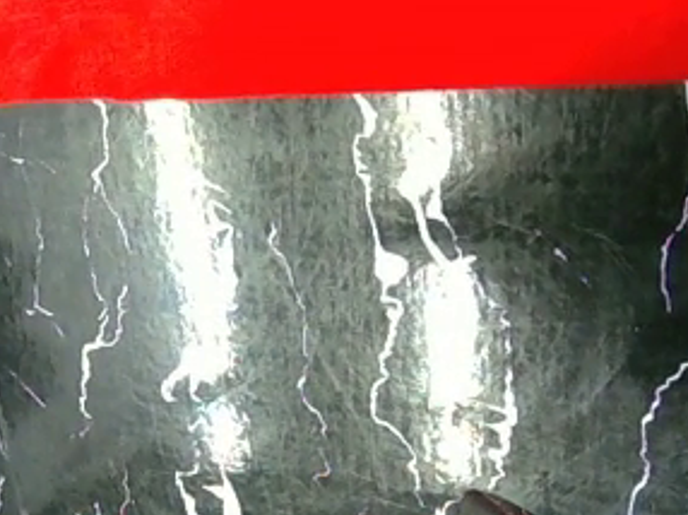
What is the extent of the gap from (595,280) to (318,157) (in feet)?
0.19

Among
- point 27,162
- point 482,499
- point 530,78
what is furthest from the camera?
point 27,162

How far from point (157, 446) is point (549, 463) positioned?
0.326 ft

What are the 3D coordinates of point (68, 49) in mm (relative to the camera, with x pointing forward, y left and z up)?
(213, 62, 47)

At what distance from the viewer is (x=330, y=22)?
0.18 meters

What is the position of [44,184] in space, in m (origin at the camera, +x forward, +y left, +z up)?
(0.228, 0.073, 0.018)

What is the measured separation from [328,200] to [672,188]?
0.06 meters

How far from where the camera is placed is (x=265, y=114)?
0.641 ft

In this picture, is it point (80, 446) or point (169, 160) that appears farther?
point (80, 446)

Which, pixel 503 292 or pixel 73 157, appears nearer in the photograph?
pixel 503 292

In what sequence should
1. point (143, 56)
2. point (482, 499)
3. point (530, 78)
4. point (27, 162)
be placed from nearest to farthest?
point (482, 499) < point (530, 78) < point (143, 56) < point (27, 162)

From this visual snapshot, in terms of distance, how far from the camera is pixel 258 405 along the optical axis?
216 millimetres

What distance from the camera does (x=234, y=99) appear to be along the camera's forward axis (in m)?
0.20

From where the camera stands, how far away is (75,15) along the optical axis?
209 mm

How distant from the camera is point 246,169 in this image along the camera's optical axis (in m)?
0.20

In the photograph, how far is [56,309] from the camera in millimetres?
238

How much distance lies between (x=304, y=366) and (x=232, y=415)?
0.083 feet

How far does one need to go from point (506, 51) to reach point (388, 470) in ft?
0.29

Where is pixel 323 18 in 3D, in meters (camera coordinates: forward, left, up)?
(0.184, 0.005, 0.044)

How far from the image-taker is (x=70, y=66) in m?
0.21

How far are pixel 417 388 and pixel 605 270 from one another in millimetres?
45

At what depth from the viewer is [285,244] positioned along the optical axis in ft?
0.66

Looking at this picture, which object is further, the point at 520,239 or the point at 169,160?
the point at 169,160
